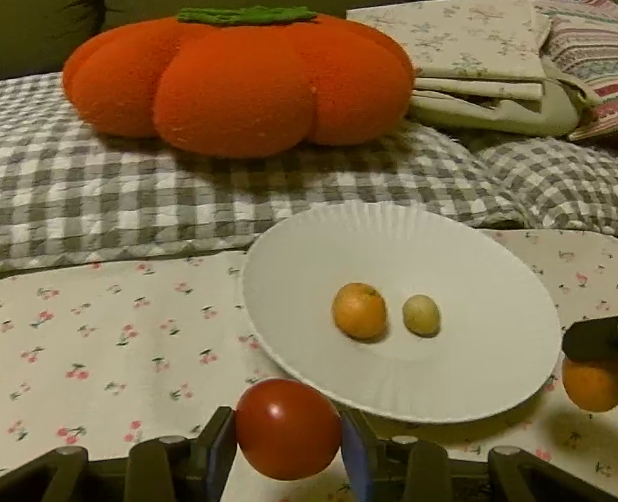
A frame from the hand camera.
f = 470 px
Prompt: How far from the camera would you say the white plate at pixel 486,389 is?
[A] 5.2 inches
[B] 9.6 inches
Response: B

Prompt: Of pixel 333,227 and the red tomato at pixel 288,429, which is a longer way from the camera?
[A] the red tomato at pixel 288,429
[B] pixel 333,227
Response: B

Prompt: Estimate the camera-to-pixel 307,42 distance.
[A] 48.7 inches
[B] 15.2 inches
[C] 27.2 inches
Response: B

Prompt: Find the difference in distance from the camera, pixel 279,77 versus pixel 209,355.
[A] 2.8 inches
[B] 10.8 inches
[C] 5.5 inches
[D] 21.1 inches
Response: A

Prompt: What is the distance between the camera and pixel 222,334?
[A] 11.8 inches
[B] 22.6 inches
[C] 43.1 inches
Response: A

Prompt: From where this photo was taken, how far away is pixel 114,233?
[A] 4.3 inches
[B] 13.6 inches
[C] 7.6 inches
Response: B

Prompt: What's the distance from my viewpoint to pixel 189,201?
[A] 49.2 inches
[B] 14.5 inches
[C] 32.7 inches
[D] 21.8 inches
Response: B

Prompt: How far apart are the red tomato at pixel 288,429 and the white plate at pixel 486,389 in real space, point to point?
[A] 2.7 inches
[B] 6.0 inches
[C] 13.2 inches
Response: B

